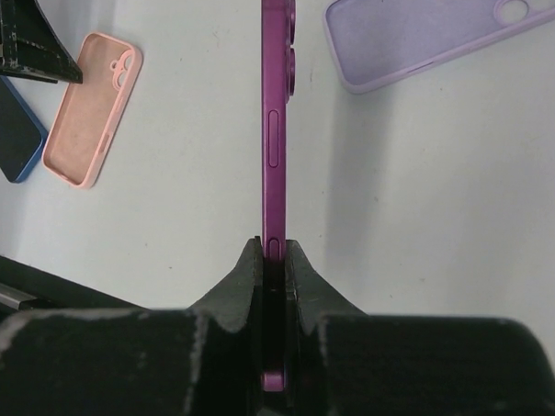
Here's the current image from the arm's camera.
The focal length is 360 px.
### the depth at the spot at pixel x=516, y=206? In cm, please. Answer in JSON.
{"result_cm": 22.7}

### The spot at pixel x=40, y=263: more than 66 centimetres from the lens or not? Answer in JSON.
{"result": false}

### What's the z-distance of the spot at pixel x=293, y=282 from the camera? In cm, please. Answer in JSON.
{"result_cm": 9.8}

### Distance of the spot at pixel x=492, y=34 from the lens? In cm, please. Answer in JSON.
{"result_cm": 23.3}

